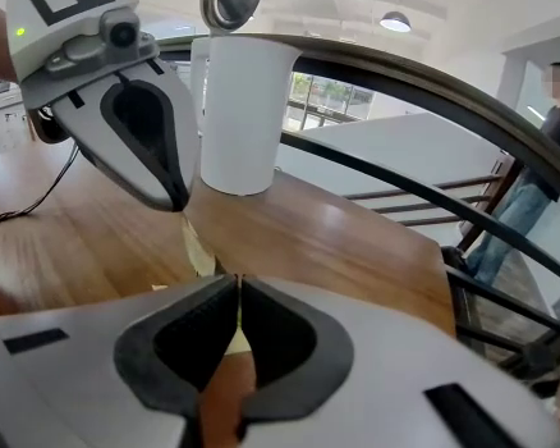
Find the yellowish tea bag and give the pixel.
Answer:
(198, 243)

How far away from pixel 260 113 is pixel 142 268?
0.25m

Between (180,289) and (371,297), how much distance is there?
0.22m

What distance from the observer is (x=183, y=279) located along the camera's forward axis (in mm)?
188

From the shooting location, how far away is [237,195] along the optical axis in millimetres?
317

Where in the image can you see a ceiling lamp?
(395,22)

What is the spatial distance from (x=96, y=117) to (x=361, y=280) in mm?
309

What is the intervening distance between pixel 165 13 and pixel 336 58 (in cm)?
543.5

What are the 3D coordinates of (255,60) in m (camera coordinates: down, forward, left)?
(-0.202, 0.185, 0.024)

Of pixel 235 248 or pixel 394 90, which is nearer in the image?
pixel 235 248

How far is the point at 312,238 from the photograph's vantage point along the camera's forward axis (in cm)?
28.7

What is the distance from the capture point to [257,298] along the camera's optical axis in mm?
100

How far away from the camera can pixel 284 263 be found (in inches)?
9.54

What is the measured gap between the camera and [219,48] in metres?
0.17

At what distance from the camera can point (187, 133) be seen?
4.27 inches

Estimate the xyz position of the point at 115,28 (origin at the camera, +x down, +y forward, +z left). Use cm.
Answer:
(-11.2, 4.9, 9.4)

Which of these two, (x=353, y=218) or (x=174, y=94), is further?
(x=353, y=218)

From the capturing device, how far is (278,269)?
234mm

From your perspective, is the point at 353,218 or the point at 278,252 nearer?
the point at 278,252
